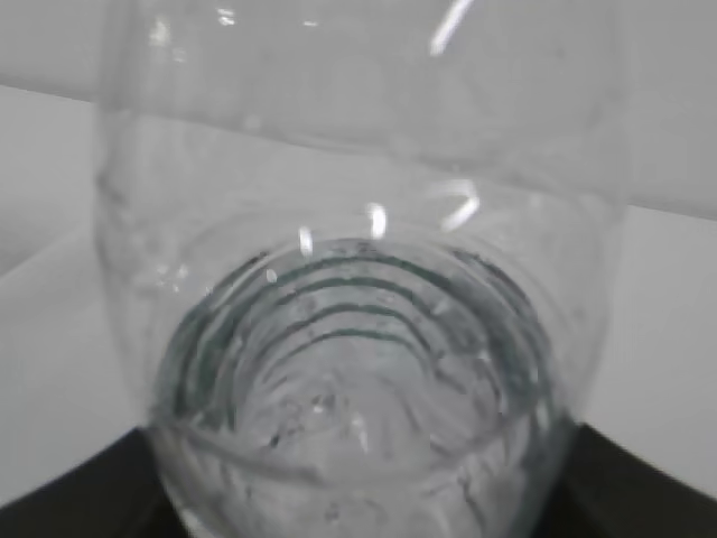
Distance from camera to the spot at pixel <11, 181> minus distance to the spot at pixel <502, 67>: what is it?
2.3 inches.
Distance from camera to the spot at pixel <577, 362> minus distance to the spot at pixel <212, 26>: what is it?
-3.3 inches.
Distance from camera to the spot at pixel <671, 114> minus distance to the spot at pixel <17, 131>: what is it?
-4.3 inches.
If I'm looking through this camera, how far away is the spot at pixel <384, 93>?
15.5 inches.
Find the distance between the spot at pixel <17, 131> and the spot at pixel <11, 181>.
4.0 inches.
